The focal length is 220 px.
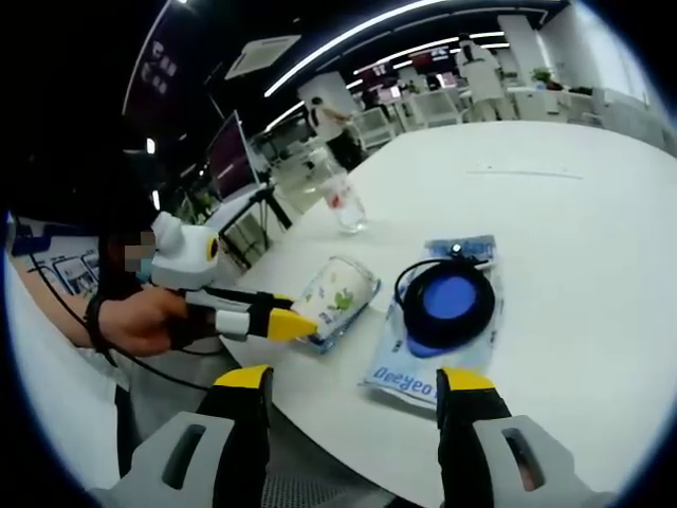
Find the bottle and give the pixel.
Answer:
(345,205)

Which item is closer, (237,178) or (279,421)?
(279,421)

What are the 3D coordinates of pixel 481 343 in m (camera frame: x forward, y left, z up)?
(0.177, -0.126, -0.074)

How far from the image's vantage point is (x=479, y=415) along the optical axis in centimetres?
4.9

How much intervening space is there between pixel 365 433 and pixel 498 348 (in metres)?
0.151

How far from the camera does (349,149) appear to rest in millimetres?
3283

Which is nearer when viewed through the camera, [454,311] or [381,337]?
[454,311]

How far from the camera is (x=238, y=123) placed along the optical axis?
1.495ft

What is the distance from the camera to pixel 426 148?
2.233 feet

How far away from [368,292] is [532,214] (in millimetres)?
292

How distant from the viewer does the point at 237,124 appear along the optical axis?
0.458 m

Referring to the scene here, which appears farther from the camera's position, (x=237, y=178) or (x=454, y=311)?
(x=237, y=178)

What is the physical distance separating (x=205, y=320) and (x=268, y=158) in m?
4.993

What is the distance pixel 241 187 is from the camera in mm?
602

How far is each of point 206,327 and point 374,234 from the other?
32.0cm

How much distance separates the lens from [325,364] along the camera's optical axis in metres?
0.253

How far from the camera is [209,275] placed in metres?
0.211

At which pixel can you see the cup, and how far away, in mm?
(339, 295), 234 mm

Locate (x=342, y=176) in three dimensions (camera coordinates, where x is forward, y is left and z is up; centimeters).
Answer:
(38.5, 1.1, 16.2)

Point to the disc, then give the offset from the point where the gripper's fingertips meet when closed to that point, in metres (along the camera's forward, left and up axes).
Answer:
(450,302), offset (0.095, -0.098, 0.016)
